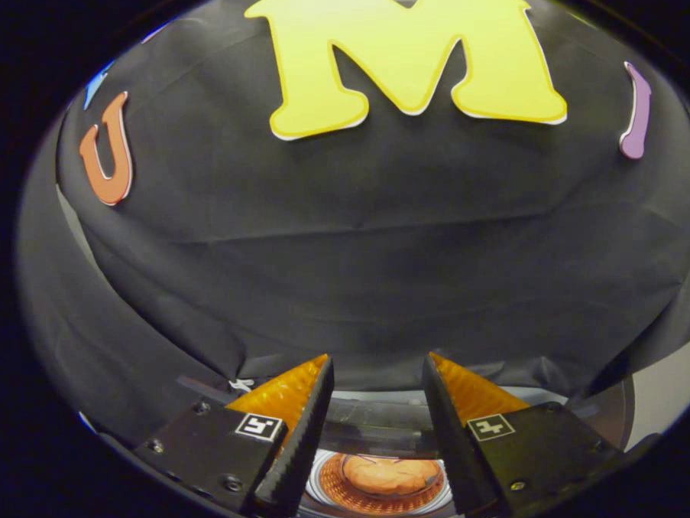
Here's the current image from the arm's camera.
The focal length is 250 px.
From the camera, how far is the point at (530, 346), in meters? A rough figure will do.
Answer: 0.59
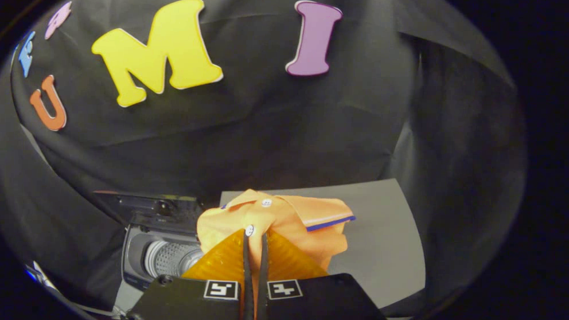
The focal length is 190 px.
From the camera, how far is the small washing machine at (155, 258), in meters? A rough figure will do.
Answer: 0.44
